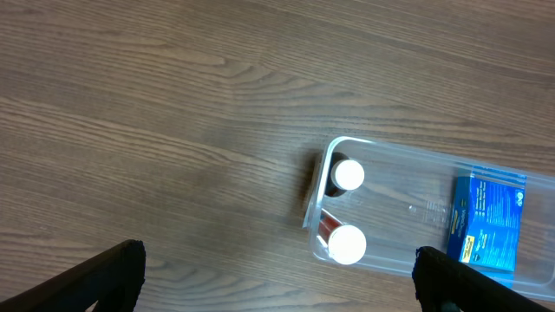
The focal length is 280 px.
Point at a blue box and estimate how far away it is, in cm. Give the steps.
Pixel: (484, 230)
Endpoints: (479, 266), (492, 181)
Span in the image = sqrt((492 - 479)^2 + (266 - 181)^2) = 86 px
Real span ≈ 11.2 cm
Distance from the camera = focal length * real span / span in the image = 280 * 11.2 / 86 = 36.5 cm
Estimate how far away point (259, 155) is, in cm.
38.5
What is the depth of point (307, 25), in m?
0.40
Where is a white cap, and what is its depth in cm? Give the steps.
Pixel: (348, 239)
Endpoints: (346, 224), (346, 264)
Span in the image = 264 - 224 = 40 px
Real span ≈ 3.5 cm
Distance from the camera = focal length * real span / span in the image = 280 * 3.5 / 40 = 24.5 cm
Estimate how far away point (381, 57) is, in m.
0.41
